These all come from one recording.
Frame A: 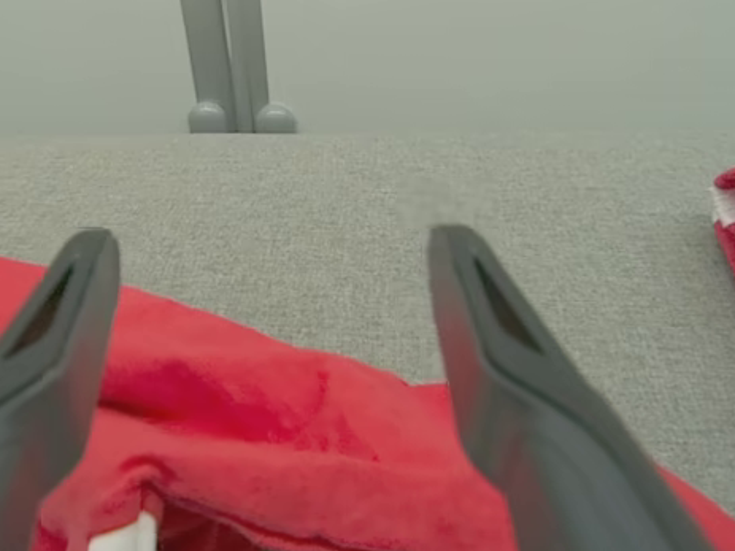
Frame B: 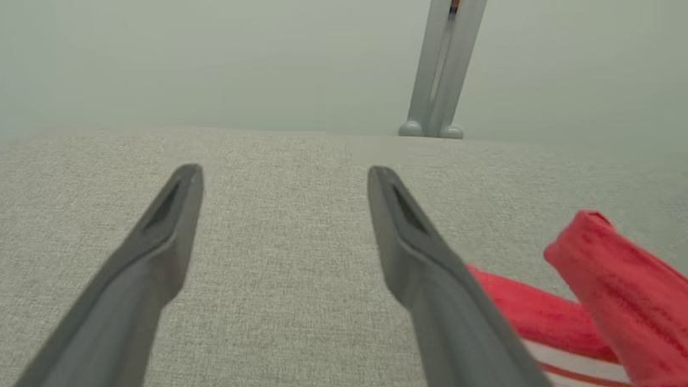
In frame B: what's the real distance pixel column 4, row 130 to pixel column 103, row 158 Close to 575 mm.
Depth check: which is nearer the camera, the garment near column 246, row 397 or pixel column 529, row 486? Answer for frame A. That would be pixel column 529, row 486.
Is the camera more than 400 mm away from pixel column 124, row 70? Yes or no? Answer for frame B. Yes.
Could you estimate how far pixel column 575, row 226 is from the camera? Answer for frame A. Pixel column 575, row 226 sits about 370 mm away.
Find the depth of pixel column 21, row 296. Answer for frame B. Looks like 219 mm.
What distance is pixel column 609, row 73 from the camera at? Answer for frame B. 714 mm, roughly.
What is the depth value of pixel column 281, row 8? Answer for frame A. Looks like 687 mm.
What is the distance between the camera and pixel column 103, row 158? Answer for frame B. 344 mm or so.
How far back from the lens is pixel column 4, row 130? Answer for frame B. The depth is 696 mm.
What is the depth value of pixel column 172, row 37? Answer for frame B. Roughly 626 mm from the viewpoint.
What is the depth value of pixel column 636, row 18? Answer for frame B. It's about 661 mm away.
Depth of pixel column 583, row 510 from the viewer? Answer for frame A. It's roughly 76 mm from the lens.
